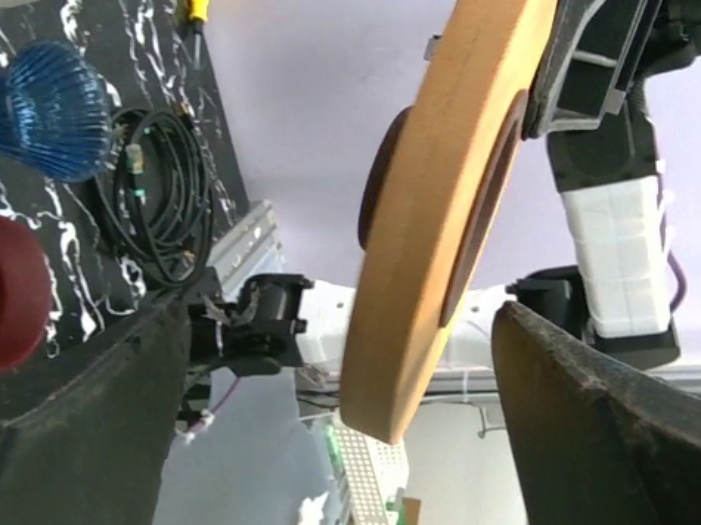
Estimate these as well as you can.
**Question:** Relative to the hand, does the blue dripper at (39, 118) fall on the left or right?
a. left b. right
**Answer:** a

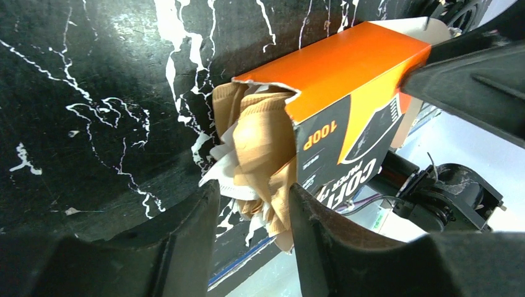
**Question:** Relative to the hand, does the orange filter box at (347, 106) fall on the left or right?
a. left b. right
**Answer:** b

